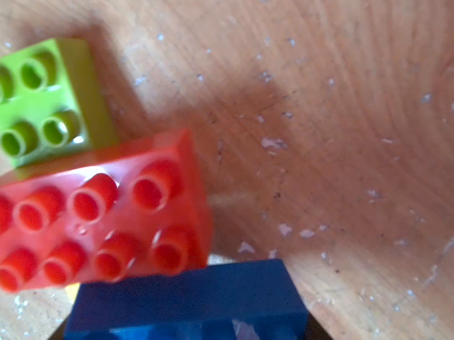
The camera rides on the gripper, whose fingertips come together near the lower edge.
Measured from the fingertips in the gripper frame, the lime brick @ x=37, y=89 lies 4.6 cm to the left, 6.7 cm up and 2.0 cm forward.
